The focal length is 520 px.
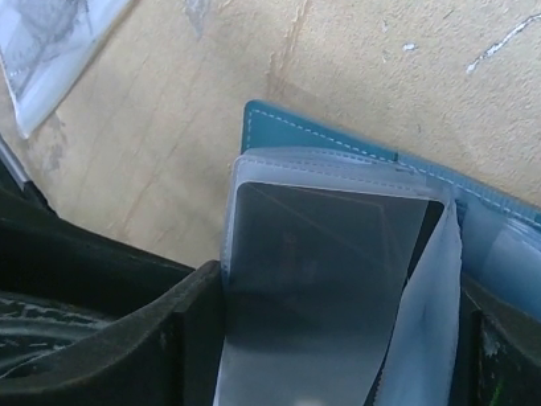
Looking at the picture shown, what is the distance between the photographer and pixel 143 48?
0.789ft

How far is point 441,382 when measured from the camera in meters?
0.12

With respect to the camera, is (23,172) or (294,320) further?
(23,172)

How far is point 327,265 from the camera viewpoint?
0.13 m

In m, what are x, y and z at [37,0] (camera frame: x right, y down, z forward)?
(-0.124, -0.108, 0.295)

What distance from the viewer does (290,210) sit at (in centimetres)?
13.0

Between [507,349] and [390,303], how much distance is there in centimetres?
5.6

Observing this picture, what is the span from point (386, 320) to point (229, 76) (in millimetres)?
113

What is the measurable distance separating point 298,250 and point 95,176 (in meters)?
0.20

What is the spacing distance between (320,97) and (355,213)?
5.6cm

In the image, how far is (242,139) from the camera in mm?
200

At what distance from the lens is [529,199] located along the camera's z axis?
0.12m

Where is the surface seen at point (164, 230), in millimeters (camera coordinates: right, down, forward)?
(-50, 14, 259)

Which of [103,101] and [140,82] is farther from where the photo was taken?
[103,101]

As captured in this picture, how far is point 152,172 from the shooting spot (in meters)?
0.26

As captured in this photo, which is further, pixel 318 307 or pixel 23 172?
pixel 23 172

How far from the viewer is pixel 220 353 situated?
5.23 inches

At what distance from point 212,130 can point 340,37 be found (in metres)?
0.07

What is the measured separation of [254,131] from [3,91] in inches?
10.13

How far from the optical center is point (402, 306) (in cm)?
13.3

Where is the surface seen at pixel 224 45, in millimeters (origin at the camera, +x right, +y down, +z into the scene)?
(-17, -59, 200)

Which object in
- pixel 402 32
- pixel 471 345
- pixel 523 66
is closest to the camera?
pixel 471 345

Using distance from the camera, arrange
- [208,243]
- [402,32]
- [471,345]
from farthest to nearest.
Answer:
[208,243] > [402,32] > [471,345]
